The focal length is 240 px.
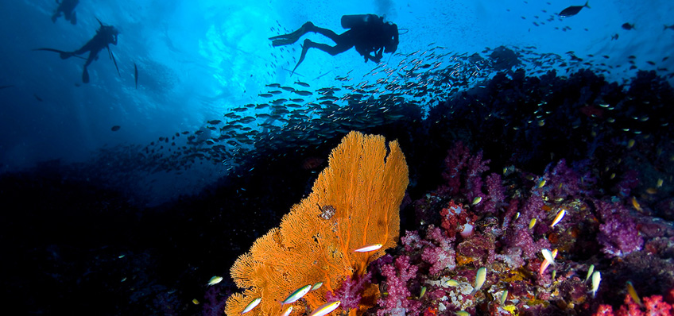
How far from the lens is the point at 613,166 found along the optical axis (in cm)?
669

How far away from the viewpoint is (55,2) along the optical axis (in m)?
22.4

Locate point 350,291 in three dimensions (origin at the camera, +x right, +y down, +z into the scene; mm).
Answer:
(193, 1856, 3342)

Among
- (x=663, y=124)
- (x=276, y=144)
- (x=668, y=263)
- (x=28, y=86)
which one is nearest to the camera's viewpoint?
(x=668, y=263)

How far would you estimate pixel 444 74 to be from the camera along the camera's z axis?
37.9 ft

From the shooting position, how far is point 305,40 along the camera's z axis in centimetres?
1039

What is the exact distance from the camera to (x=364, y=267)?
13.2ft

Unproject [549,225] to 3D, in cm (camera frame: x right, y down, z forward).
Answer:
(385, 122, 437)

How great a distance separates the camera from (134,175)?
67.4 ft

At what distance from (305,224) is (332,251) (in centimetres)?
63

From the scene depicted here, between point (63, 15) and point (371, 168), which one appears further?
point (63, 15)

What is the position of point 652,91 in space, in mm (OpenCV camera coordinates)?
(11237, -2361, 8578)

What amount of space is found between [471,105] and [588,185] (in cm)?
498

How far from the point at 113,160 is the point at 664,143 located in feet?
123

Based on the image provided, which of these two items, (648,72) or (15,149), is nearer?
(648,72)

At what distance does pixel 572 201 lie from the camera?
4625mm

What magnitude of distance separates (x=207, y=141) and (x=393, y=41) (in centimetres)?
1001

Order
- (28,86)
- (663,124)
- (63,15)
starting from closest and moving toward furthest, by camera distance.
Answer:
(663,124) < (63,15) < (28,86)

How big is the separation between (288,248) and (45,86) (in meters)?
46.3

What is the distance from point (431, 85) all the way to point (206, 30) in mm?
31884

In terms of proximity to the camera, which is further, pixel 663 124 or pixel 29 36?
pixel 29 36

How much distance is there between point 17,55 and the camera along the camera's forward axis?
26.7 metres

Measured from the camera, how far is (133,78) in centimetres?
3284
